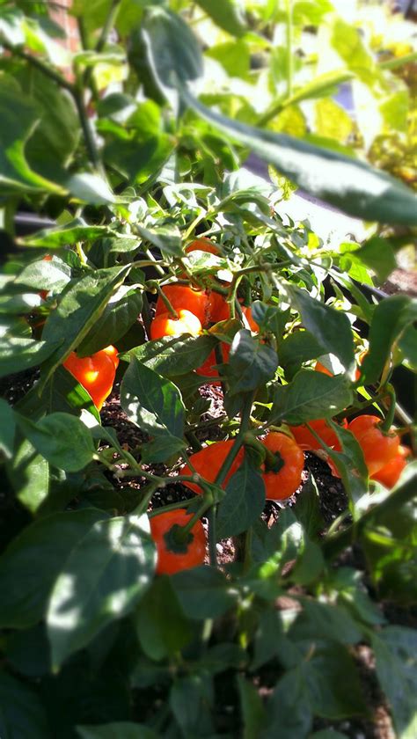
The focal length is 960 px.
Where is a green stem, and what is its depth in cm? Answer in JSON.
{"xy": [237, 441], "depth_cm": 75.3}
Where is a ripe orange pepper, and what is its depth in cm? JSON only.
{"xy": [371, 444], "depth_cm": 79.1}
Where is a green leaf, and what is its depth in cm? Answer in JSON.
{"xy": [99, 583], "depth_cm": 56.8}
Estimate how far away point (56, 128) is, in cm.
56.1
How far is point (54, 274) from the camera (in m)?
0.777
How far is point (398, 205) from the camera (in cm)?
50.3
